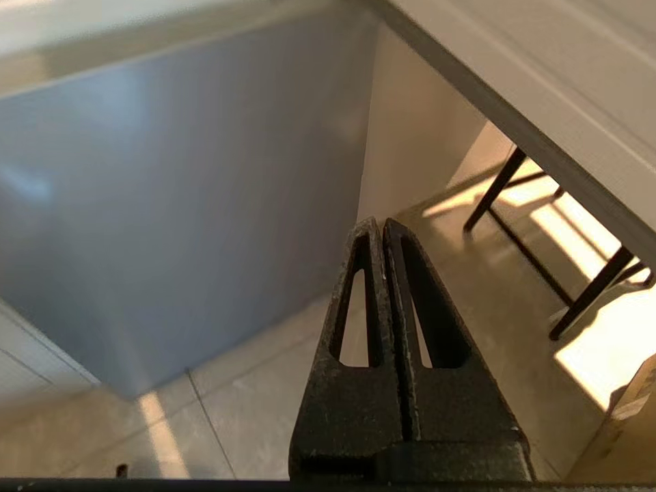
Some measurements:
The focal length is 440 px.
Q: Which is farther away in this picture, pixel [289, 104] or pixel [171, 281]?
A: Pixel [171, 281]
Q: Which is farther away in this picture, pixel [248, 458] or pixel [21, 260]?
A: Pixel [248, 458]
Q: Which is farther away in this picture, pixel [604, 400] or pixel [153, 84]?
A: Pixel [604, 400]
Q: What's the camera's distance to pixel [608, 209] (inches)?
A: 12.8 in
